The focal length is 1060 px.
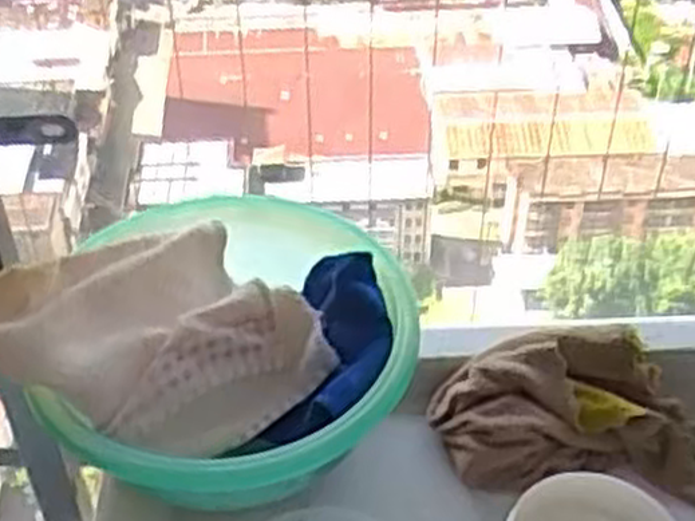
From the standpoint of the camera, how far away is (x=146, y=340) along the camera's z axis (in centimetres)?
56.9

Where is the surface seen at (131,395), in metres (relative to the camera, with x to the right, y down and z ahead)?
(-0.113, 0.071, 0.548)

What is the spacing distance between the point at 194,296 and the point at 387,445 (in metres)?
0.16

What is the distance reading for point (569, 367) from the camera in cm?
67.0

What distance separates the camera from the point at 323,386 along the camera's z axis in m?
0.59

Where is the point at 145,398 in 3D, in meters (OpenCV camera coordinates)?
(-0.107, 0.072, 0.552)

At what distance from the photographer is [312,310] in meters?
0.63

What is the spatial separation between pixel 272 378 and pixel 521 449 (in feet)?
0.53

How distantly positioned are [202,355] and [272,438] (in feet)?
0.20

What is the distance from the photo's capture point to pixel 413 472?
649mm

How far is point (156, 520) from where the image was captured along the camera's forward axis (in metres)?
0.59

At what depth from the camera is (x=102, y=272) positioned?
600mm

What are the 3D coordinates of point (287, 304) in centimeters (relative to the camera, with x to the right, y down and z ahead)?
(-3.6, 2.6, 61.6)

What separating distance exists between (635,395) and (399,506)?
165 millimetres

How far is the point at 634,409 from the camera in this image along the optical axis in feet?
2.12

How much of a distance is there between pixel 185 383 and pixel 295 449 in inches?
2.97

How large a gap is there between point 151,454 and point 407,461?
0.18 m

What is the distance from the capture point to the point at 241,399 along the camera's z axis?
22.91 inches
